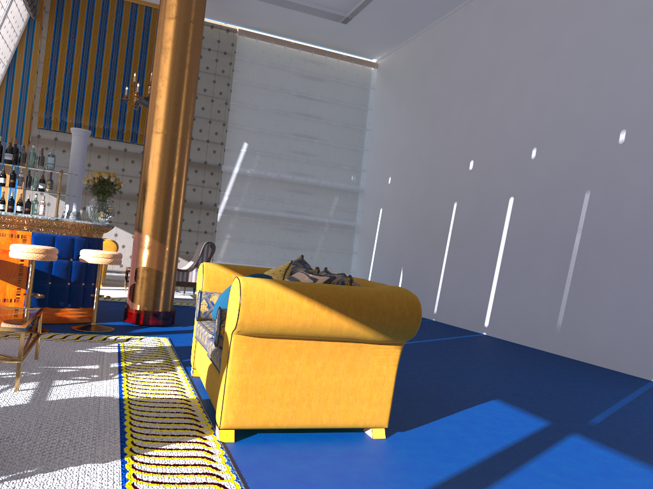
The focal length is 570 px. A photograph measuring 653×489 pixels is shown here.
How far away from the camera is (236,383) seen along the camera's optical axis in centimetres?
282

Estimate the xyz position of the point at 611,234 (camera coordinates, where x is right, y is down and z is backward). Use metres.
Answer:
(3.27, -0.19, -6.79)

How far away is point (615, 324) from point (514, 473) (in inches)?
176

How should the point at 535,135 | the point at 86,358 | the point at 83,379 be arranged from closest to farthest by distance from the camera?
the point at 83,379 < the point at 86,358 < the point at 535,135

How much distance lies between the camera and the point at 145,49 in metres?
11.8

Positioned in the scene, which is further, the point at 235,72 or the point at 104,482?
the point at 235,72

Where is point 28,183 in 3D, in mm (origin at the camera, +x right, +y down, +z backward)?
(-3999, -870, -7289)

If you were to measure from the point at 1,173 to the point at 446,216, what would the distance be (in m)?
6.92

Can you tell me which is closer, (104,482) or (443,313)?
(104,482)

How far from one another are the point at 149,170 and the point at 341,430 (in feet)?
13.3

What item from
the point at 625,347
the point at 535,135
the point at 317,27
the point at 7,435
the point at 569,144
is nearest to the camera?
the point at 7,435

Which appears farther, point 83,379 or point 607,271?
point 607,271

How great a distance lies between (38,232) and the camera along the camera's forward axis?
5560 mm

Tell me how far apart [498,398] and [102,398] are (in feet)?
9.44

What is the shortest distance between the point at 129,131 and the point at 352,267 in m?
5.86

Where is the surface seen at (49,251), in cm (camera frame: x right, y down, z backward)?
(-260, 1, -508)

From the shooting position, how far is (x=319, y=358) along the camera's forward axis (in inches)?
116

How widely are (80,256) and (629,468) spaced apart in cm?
490

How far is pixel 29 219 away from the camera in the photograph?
5445 mm

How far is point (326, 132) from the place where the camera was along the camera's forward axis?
43.9 ft

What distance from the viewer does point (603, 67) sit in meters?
7.17

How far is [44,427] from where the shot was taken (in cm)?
273

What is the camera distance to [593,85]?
7.29m
